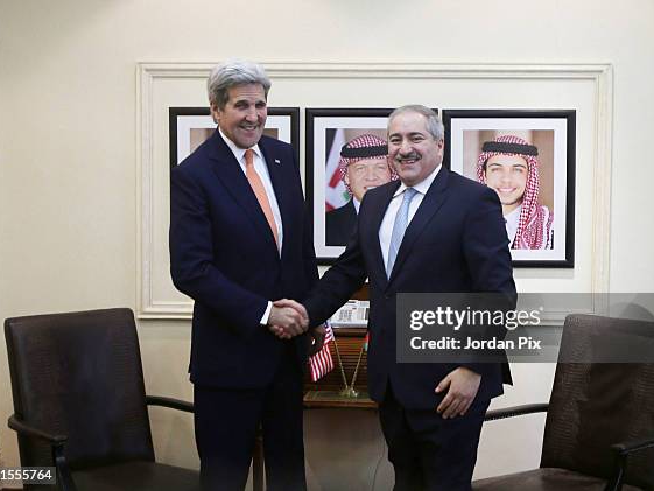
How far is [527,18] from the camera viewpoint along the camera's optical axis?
357 centimetres

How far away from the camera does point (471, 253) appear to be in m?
2.34

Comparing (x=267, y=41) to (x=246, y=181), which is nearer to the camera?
(x=246, y=181)

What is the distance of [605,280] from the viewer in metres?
3.57

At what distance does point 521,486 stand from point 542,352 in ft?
3.27

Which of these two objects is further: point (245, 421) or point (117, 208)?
point (117, 208)

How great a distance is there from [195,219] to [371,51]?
1.54m

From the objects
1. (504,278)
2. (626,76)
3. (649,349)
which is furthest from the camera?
(626,76)

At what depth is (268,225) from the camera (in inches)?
100

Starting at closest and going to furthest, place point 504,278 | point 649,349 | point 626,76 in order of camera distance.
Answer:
1. point 504,278
2. point 649,349
3. point 626,76

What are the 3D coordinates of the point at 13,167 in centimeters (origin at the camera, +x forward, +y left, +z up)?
(373, 149, 37)

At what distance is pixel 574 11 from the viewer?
356 cm

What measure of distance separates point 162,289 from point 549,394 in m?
1.90

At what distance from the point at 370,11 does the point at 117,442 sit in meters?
2.19

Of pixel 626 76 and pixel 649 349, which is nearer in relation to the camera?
pixel 649 349

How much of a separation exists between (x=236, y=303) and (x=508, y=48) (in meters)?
1.94

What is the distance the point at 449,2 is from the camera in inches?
141

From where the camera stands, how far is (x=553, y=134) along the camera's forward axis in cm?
358

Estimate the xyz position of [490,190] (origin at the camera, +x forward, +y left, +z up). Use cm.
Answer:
(241, -50, 17)

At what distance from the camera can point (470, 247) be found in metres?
2.35

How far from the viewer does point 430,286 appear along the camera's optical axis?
239cm

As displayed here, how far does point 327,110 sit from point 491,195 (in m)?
1.38

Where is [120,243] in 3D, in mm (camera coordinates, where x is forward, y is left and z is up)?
(3718, 981, 11)
